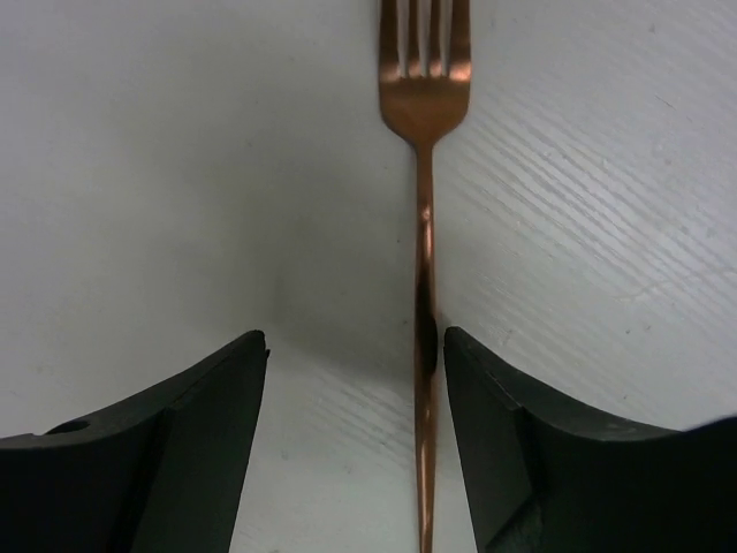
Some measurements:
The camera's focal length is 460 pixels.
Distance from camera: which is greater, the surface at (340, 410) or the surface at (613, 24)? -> the surface at (340, 410)
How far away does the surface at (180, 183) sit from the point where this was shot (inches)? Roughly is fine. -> 6 inches
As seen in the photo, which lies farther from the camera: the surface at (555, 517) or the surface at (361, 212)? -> the surface at (361, 212)
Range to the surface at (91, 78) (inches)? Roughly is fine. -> 6 inches
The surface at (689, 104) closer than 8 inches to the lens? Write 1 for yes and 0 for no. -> 1
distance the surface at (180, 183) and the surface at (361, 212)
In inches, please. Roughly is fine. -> 2 inches
